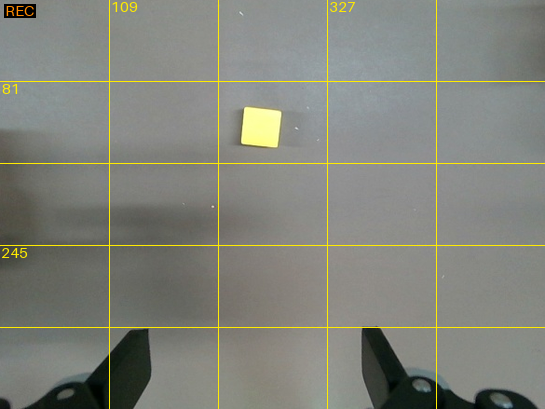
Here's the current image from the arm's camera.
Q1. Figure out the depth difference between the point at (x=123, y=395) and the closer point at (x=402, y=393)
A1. Around 25 millimeters

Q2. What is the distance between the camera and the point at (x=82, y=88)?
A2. Around 509 millimeters

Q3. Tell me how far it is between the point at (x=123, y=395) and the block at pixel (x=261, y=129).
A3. Around 391 millimeters

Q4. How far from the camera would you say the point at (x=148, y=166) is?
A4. Around 537 millimeters

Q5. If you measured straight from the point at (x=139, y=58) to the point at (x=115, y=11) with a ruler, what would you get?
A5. Around 65 millimeters

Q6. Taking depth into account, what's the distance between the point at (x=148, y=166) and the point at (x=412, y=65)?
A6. Around 408 millimeters

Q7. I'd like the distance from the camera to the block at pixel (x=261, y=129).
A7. Around 478 millimeters

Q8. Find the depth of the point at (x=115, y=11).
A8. Around 484 millimeters

